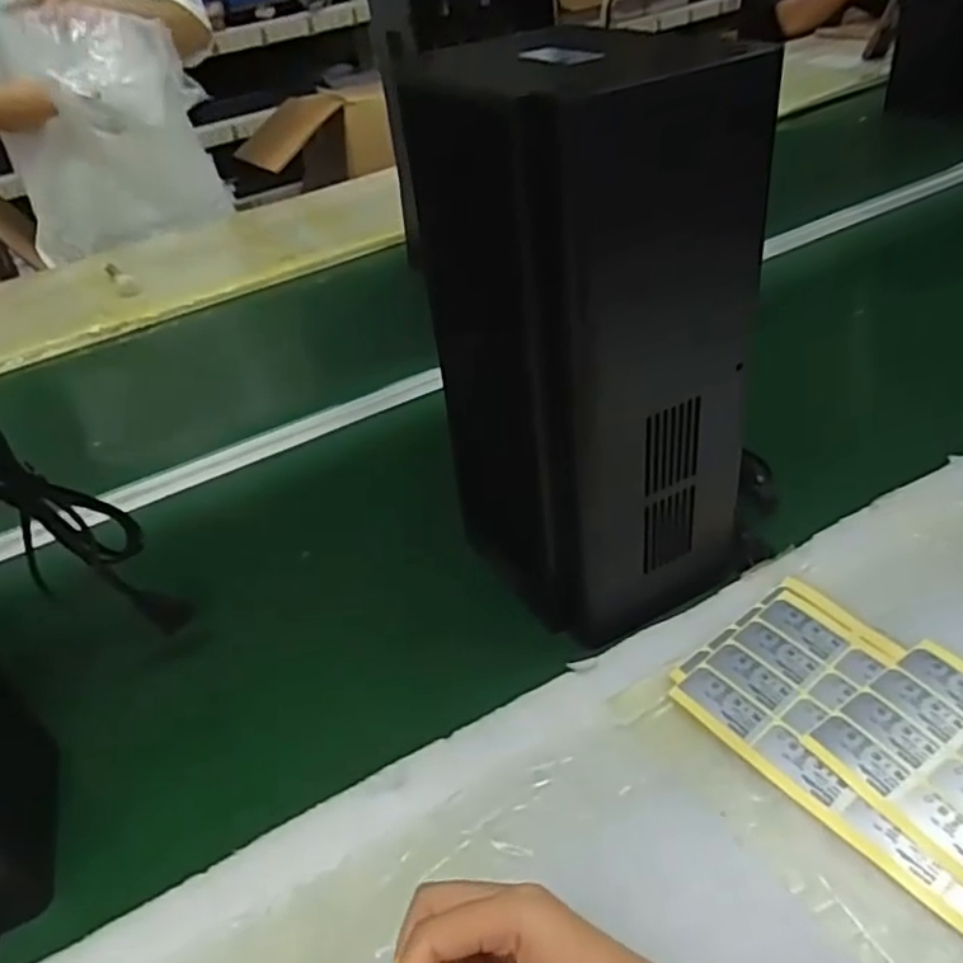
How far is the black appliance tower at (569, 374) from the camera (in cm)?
51.2
